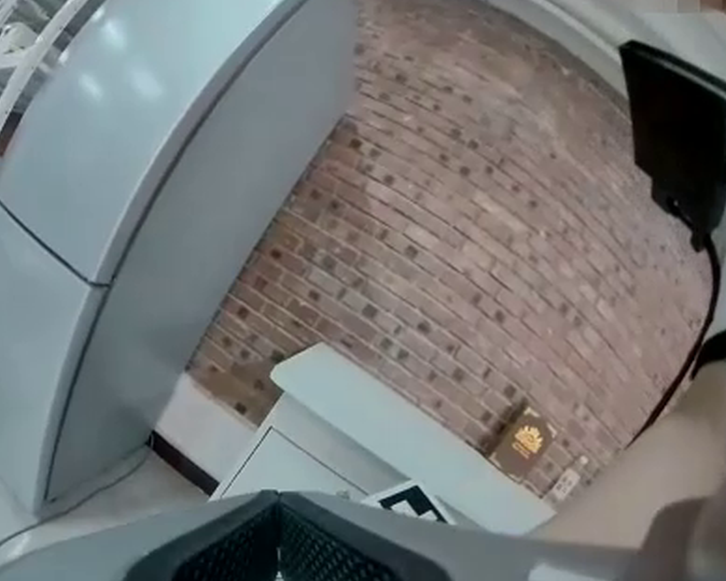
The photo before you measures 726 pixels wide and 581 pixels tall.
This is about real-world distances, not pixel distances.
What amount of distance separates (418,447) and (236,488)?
0.328 m

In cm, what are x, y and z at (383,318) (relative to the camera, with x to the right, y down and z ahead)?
(6.9, 9.0, 95.6)

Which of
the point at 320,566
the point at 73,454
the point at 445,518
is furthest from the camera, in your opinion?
the point at 73,454

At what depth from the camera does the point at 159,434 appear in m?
0.792

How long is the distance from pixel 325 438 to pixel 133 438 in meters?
0.825

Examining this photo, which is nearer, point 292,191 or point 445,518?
point 445,518

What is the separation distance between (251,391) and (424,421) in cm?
59.1

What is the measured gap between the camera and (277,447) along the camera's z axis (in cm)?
36.2

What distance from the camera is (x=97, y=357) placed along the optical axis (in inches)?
14.69

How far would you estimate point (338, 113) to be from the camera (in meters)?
0.915

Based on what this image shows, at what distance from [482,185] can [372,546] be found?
3.769 ft

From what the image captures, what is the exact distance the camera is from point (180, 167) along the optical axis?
1.296ft

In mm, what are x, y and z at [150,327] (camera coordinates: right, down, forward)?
(-479, 68, 521)

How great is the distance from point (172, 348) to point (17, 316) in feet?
1.421

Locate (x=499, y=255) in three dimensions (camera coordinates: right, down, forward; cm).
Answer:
(47.0, -13.0, 101.1)

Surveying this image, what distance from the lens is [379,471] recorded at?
14.46 inches

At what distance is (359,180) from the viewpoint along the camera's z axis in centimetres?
100.3

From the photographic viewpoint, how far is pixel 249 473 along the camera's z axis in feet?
1.152

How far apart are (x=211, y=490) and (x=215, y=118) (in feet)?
3.798

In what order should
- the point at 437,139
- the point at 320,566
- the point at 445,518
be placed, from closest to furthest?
1. the point at 320,566
2. the point at 445,518
3. the point at 437,139

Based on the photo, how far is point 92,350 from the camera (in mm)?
350

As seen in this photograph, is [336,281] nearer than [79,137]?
No

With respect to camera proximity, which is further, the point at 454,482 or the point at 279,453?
the point at 454,482
